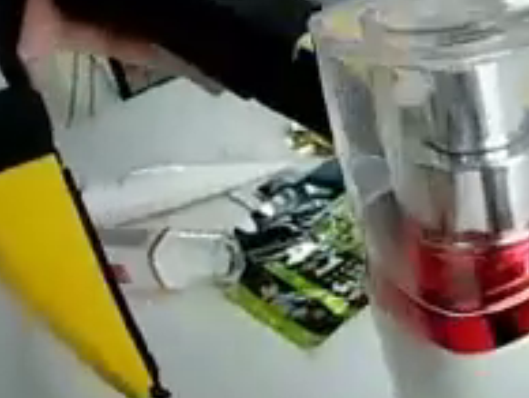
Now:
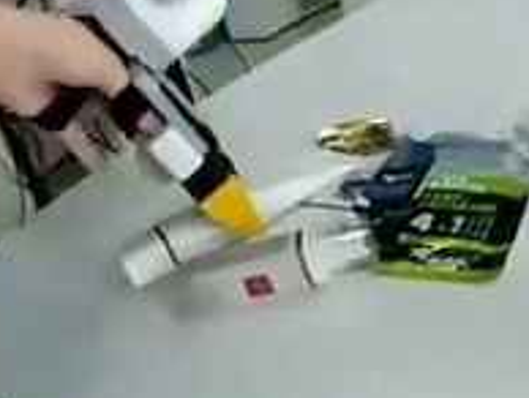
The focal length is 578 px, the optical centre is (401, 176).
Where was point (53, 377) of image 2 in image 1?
out of view
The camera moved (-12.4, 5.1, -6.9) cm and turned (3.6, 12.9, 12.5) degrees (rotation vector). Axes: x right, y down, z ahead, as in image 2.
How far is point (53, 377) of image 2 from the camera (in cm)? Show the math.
Match in image 1: out of view, so can't triangulate
Estimated depth ~ 30.5 cm
